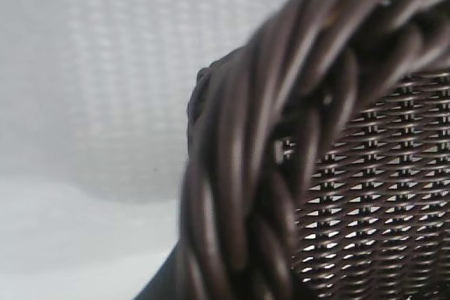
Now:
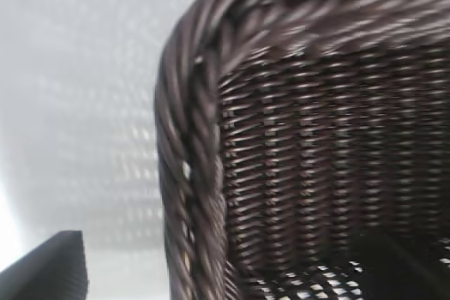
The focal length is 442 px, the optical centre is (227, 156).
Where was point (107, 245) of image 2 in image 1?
[105, 221]
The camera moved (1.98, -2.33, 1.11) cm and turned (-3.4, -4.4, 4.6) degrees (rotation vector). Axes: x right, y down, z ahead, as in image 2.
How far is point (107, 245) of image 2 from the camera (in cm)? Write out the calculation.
In image 1: (105, 221)
Lens distortion: small
Without the rotation = (105, 221) rotated by (3.4, 4.4, -4.6) degrees = (146, 201)
Parallax in y = 201 - 245 = -44 px
Pixels from centre = 201 - 156 = 45 px
Depth = (focal length × move down - pixels from centre × move ahead) / parallax = (442 × (-2.33) - 45 × 1.11) / (-44) = (-1029.86 - 49.95) / (-44) = -1079.81 / (-44) = 24.5 cm
